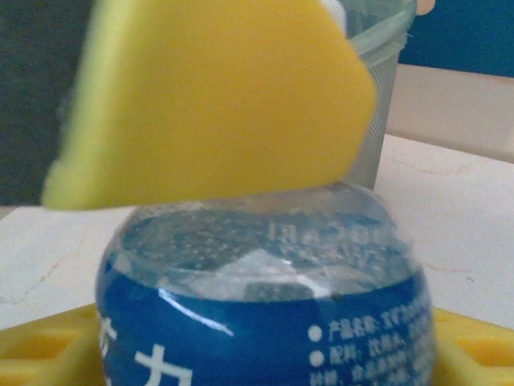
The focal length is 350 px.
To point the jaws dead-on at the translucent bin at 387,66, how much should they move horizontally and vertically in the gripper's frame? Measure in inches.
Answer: Move 3.9 in to the right and 1.4 in up.
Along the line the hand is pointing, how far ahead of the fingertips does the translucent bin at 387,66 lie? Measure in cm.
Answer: The translucent bin at 387,66 is 22.0 cm ahead.
